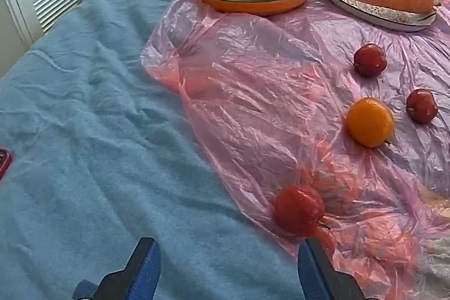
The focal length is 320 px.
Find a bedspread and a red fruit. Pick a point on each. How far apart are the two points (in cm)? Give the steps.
Bedspread: at (79, 124), depth ≈ 28.2 cm
Red fruit: at (297, 209), depth ≈ 20.1 cm
Difference in the image plane ≈ 19.8 cm
Depth difference = 28.2 - 20.1 = 8.1 cm
Straight-line distance = sqrt(difference in the image plane^2 + depth difference^2) = sqrt(19.8^2 + 8.1^2) = 21.4 cm
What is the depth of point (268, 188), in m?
0.22
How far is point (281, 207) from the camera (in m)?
0.20
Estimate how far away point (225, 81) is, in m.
0.28
